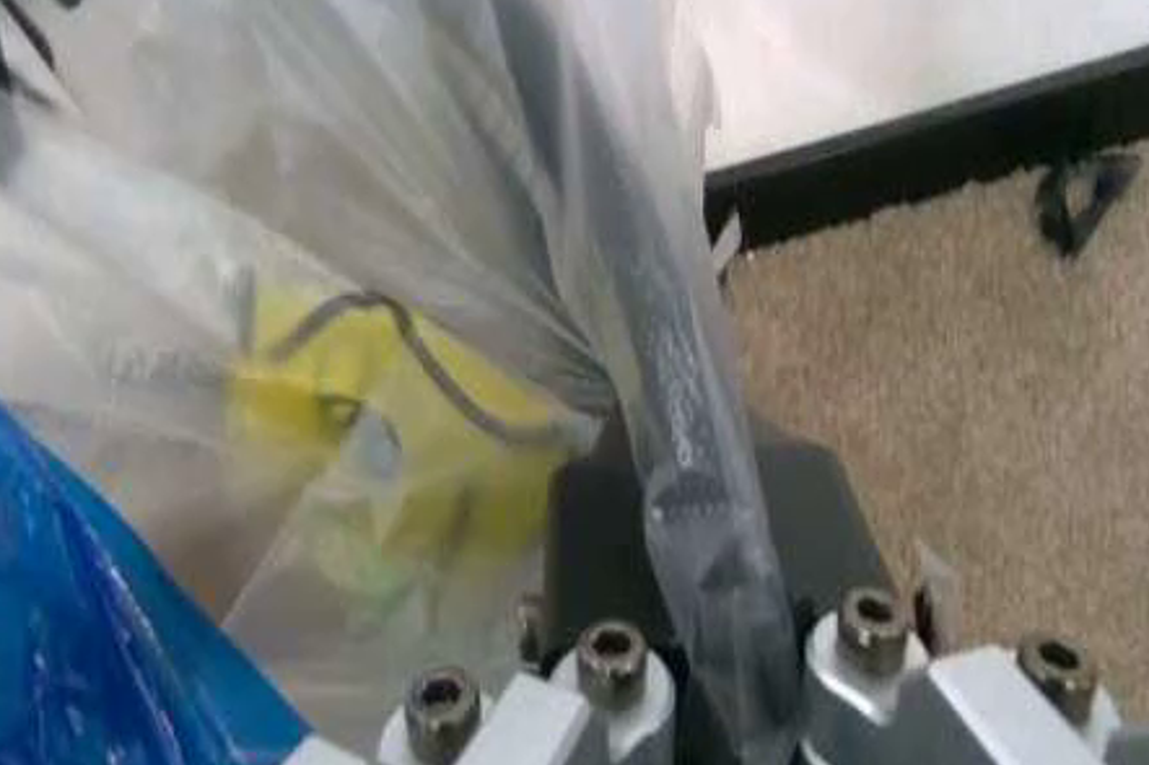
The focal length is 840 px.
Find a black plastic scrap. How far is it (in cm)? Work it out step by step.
Position in the image: (1111, 172)
Edges: (1046, 237), (1107, 153)
Size in the image = sqrt((1107 - 1046)**2 + (237 - 153)**2) = 104 px
Actual size ~ 6.2 cm
Distance from the camera = focal length * actual size / size in the image = 840 * 6.2 / 104 = 50.1 cm
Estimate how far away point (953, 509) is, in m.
0.432
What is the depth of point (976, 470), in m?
0.440
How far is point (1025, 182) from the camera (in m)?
0.518
